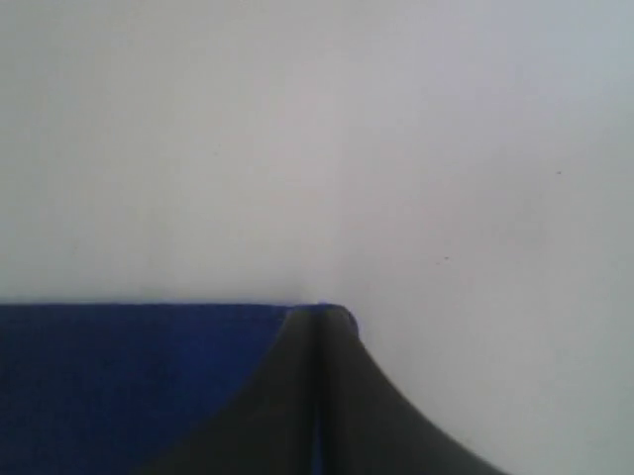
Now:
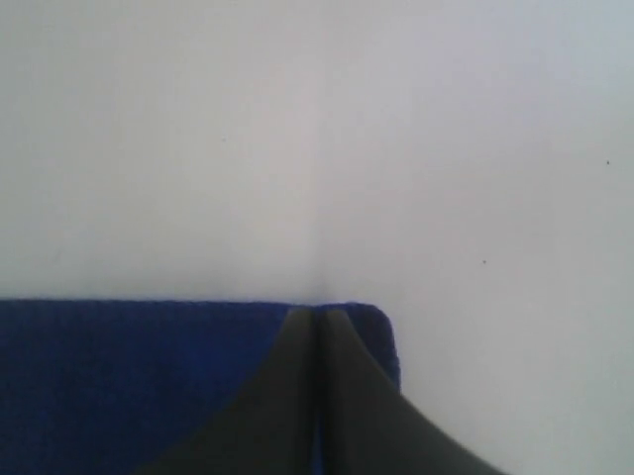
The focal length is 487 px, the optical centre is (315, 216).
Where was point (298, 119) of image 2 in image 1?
[285, 134]
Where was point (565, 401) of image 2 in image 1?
[517, 385]
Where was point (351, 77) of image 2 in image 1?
[332, 99]
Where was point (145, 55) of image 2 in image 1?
[153, 79]
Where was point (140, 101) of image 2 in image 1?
[148, 118]
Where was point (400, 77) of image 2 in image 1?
[375, 99]
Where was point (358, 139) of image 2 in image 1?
[337, 152]
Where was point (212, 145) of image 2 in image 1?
[210, 157]
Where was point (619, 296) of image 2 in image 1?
[569, 294]
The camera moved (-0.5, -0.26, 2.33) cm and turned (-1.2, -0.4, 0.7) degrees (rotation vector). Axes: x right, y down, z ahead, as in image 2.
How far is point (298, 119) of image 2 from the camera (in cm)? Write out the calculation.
In image 1: (285, 134)
Lens distortion: small
With the camera's turn undone = (285, 134) rotated by (1.2, 0.4, -0.7) degrees = (287, 124)
Shift in x = 287 - 298 = -11 px
Pixels from centre = 287 - 315 = -28 px
Depth = (focal length × move right - pixels from centre × move ahead) / shift = (487 × (-0.5) - (-28) × 2.33) / (-11) = (-243.5 - (-65.24)) / (-11) = -178.26 / (-11) = 16.2 cm
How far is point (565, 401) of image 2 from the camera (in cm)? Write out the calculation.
In image 1: (517, 385)
Lens distortion: small
With the camera's turn undone = (517, 385) rotated by (1.2, 0.4, -0.7) degrees = (522, 372)
Shift in x = 522 - 565 = -43 px
Pixels from centre = 522 - 315 = 207 px
Depth = (focal length × move right - pixels from centre × move ahead) / shift = (487 × (-0.5) - 207 × 2.33) / (-43) = (-243.5 - 482.31) / (-43) = -725.81 / (-43) = 16.9 cm
